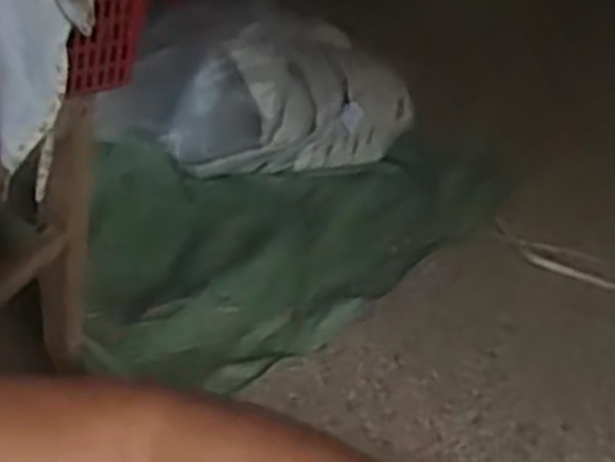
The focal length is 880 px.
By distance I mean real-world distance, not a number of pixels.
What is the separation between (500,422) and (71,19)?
73.6 cm

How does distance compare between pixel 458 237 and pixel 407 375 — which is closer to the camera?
pixel 407 375

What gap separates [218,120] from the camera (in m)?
1.272

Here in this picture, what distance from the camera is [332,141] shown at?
142.1cm

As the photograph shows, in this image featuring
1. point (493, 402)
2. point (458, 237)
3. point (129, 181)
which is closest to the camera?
point (493, 402)

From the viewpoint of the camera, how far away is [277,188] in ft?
4.488

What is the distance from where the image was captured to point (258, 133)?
130.4 centimetres

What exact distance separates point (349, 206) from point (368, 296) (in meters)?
0.189

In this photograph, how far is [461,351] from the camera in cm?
116.4

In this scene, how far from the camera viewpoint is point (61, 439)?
0.285 meters

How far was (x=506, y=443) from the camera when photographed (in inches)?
41.73

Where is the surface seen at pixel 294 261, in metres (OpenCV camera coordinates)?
(-0.018, 0.042, 1.232)

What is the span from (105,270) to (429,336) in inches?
17.24

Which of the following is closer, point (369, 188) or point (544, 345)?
point (544, 345)

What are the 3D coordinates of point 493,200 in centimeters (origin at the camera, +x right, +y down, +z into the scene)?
(30.9, -5.0, 146.6)

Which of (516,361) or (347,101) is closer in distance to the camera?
(516,361)

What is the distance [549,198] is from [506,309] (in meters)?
0.282

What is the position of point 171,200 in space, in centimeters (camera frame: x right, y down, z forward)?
(-19.7, -4.4, 127.8)

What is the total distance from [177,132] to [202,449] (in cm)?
101.5

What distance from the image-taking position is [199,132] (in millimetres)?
1265

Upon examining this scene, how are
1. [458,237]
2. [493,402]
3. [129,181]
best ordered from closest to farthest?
[493,402] < [129,181] < [458,237]

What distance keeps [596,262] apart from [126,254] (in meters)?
0.706

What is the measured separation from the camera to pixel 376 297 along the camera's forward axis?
47.65 inches
